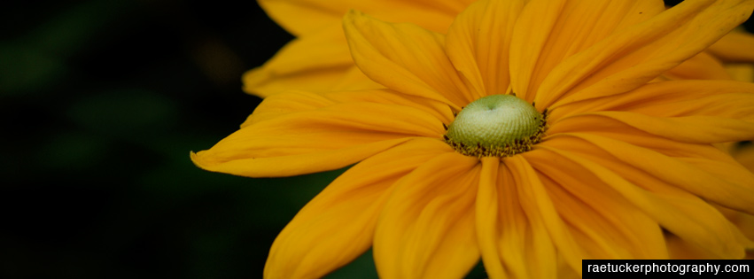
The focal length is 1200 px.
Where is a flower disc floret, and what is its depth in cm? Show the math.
Position in the image: (496, 127)
Opposite edges: (445, 135), (546, 120)
Apparent span = sqrt((546 - 445)**2 + (135 - 120)**2) = 102 px
Actual span ~ 2.0 cm
Distance = focal length * actual span / apparent span = 1200 * 2.0 / 102 = 23.5 cm
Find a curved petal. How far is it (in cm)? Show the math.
Position in the image: (317, 139)
Opposite edges: (193, 160), (439, 120)
Apparent span = sqrt((439 - 193)**2 + (160 - 120)**2) = 249 px
Actual span ~ 4.9 cm
Distance = focal length * actual span / apparent span = 1200 * 4.9 / 249 = 23.6 cm
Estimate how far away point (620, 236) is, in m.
0.210
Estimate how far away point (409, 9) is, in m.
0.287
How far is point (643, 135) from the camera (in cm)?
22.3
